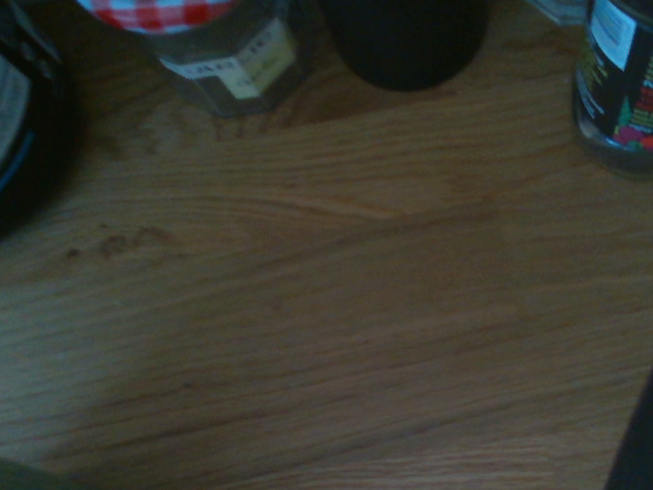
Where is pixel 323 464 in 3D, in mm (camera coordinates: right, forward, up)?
(-1, 331, -87)

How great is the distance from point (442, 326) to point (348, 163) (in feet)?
0.275

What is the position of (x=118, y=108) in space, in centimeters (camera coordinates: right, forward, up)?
(-9.6, 39.5, 6.3)

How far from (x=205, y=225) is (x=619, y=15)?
19.3cm

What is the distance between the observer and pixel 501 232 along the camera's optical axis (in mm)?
342

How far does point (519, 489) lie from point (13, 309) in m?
0.230

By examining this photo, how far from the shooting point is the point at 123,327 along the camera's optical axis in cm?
36.4

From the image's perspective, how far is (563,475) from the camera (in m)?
0.312

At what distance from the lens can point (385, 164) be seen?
0.361 meters

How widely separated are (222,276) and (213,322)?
0.020 meters

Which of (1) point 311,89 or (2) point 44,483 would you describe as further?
(1) point 311,89

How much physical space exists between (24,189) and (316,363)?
0.151 metres

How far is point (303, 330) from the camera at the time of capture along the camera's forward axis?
13.67 inches

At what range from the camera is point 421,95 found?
1.203 ft

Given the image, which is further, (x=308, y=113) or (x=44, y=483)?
(x=308, y=113)

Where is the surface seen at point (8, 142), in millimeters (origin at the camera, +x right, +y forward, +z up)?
(-130, 356, 42)

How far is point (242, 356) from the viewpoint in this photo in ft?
1.148

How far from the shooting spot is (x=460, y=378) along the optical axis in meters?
0.327

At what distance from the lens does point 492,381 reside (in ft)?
1.063

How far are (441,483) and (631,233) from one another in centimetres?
12.5
